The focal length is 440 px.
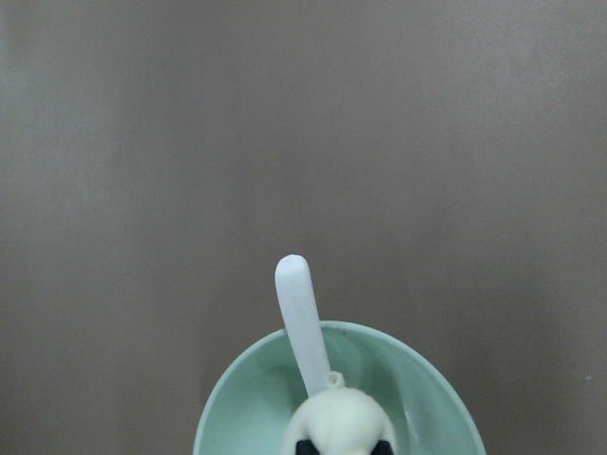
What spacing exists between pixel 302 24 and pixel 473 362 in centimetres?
24.9

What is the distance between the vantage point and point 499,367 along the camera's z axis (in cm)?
23.0

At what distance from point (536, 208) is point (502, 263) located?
0.04 meters

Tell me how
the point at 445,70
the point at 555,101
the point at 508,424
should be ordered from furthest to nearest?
the point at 445,70, the point at 555,101, the point at 508,424

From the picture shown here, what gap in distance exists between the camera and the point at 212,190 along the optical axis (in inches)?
11.97

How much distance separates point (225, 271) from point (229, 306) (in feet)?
0.07

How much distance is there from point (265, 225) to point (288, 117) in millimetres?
76

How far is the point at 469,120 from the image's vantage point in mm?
264

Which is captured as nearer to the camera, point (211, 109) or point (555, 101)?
point (555, 101)

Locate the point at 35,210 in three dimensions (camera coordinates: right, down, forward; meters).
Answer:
(-0.213, -0.012, 0.346)

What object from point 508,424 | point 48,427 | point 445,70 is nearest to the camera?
point 508,424

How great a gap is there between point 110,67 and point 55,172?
0.315ft

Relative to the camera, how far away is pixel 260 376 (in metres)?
0.23

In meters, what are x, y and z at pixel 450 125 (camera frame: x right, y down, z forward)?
(0.089, -0.061, 0.266)

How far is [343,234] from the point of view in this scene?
270 mm

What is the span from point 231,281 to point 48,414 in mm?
162

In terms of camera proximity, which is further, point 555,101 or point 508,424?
point 555,101

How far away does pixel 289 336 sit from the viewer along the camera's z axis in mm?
202

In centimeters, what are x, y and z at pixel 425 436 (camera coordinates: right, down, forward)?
(6.1, 10.7, 22.1)

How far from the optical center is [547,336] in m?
0.23

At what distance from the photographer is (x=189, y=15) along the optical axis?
345 mm

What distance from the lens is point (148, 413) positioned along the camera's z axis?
0.28 metres
